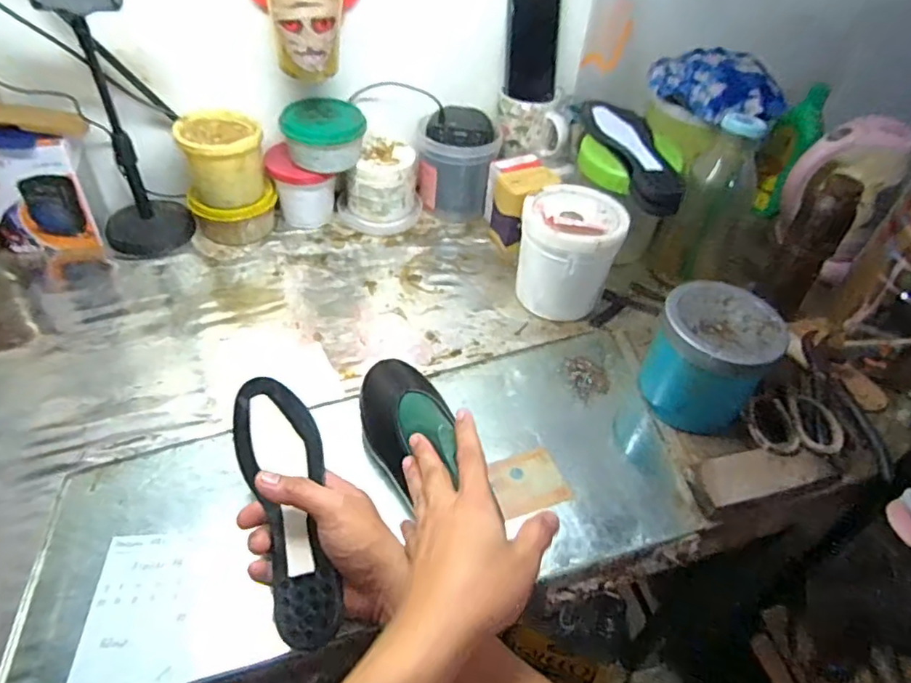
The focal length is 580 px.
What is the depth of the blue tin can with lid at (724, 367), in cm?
63.9
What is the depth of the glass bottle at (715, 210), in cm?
76.1
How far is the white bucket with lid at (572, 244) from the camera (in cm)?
75.0
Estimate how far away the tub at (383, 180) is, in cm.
86.7
